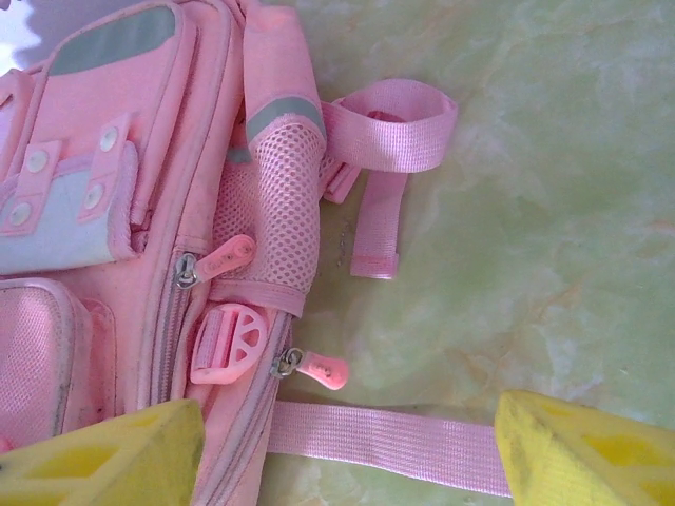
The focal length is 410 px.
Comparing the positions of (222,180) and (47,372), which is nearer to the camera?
(47,372)

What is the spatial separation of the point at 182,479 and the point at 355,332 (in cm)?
13.5

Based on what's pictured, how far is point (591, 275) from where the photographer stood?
173mm

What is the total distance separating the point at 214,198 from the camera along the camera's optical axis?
19.6 cm

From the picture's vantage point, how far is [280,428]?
0.217 meters

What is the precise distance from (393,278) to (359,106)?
0.096 metres

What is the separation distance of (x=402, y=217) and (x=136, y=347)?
14.0cm

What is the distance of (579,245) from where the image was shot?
178 millimetres

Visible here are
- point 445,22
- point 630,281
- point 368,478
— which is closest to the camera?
point 630,281

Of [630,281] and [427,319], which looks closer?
[630,281]

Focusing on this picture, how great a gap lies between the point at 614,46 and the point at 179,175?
0.703 ft

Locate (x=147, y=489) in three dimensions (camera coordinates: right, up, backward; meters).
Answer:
(-0.033, -0.041, -0.070)

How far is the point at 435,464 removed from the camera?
18.0 cm

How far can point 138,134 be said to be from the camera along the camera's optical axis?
20.7cm

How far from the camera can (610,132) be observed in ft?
0.602

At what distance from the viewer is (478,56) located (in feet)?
0.727

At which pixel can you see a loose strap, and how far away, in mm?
(380, 443), 193 mm

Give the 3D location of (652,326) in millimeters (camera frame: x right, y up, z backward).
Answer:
(122, -28, -159)
